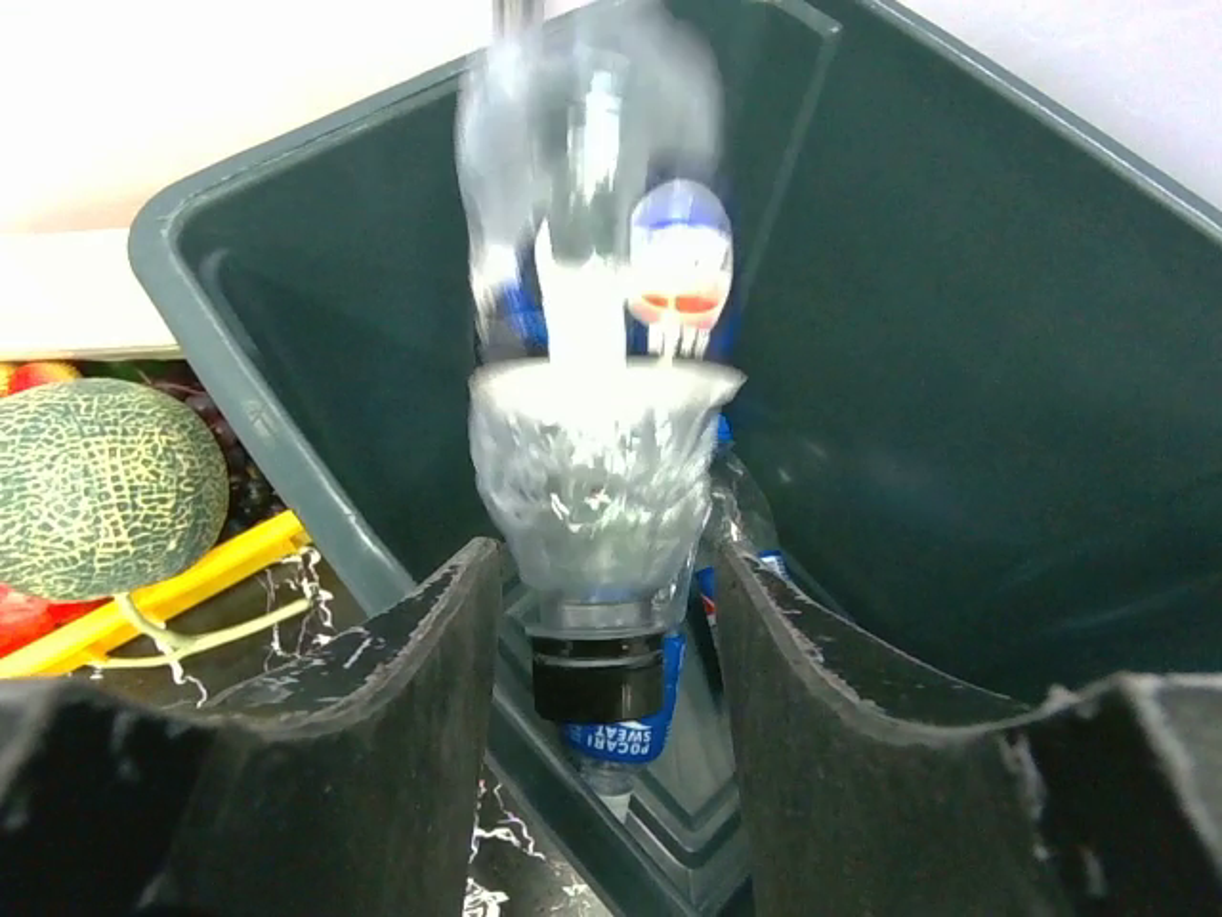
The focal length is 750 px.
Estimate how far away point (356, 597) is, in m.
0.151
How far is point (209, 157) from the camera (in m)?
0.531
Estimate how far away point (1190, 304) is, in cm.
25.2
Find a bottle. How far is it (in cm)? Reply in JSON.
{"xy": [739, 516], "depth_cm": 48.2}
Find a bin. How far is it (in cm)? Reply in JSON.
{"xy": [978, 419], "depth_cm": 34.4}
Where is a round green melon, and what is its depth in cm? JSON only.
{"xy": [111, 469], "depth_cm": 34.5}
